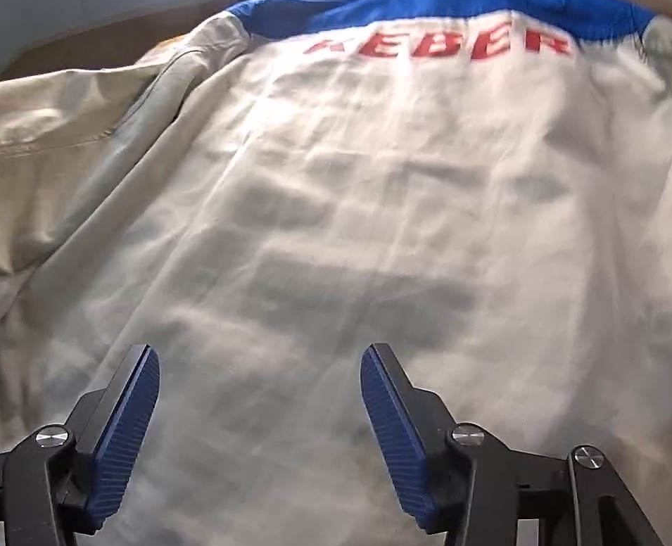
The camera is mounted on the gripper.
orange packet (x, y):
No orange packet in this image
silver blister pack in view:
No
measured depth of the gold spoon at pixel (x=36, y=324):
Not in view
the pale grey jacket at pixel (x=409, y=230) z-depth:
27.1 centimeters
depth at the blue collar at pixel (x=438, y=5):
43.3 centimeters
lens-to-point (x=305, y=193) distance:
31.6 centimeters
